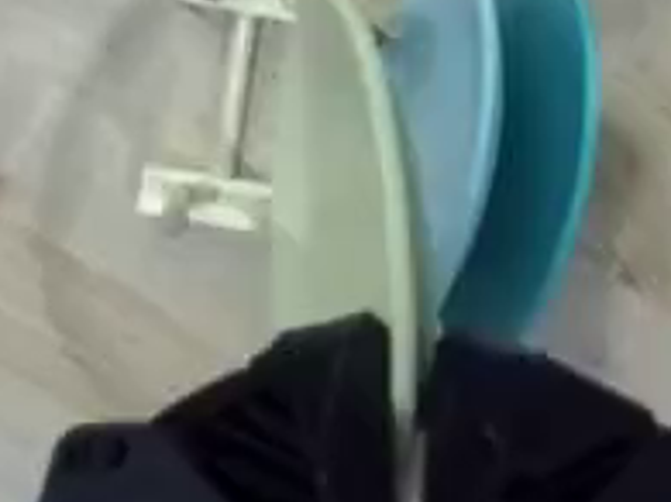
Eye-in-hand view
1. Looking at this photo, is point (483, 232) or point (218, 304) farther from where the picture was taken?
point (218, 304)
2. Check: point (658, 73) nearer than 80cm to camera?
Yes
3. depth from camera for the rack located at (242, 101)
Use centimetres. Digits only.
40.9
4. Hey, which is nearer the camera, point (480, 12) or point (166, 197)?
point (480, 12)
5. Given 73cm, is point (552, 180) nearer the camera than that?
Yes
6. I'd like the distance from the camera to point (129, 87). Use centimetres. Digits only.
40.9
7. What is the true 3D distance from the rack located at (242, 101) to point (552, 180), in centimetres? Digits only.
13.0
